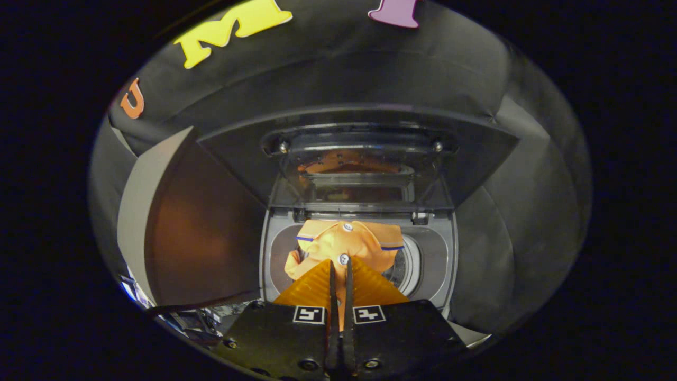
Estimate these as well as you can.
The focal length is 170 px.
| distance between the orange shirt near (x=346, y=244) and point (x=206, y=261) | 221 millimetres |
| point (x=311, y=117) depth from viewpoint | 119 millimetres |
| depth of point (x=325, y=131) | 133 millimetres |
